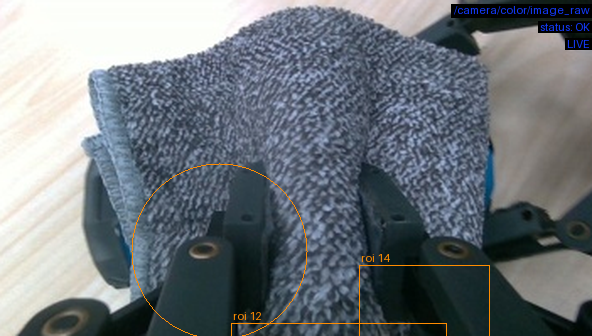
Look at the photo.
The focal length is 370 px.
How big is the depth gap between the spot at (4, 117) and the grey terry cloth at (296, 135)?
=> 9.6 centimeters.
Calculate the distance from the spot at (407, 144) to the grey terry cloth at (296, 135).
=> 3.2 centimeters.
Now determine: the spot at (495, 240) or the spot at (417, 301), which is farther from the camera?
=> The spot at (495, 240).
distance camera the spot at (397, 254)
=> 7.2 centimeters.
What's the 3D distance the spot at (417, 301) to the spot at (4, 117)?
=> 21.6 centimeters.
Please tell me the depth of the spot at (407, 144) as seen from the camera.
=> 9.9 centimeters.
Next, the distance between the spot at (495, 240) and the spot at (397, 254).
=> 5.6 centimeters.
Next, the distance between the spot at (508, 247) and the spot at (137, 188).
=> 11.1 centimeters.
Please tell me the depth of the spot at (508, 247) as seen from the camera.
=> 11.6 centimeters.
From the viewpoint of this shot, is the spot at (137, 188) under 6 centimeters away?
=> No.
